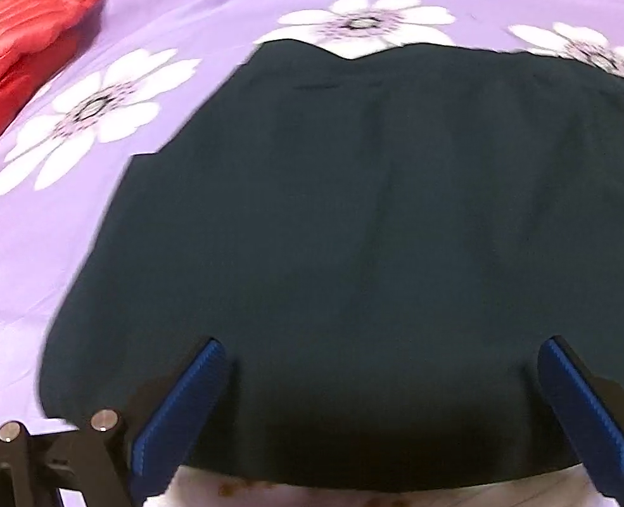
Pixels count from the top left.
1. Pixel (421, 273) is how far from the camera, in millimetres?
160 mm
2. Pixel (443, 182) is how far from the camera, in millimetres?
187 mm
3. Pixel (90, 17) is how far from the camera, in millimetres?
531 mm
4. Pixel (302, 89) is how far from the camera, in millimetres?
263 mm
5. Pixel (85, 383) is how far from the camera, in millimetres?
141 mm
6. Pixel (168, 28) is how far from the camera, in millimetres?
493 mm
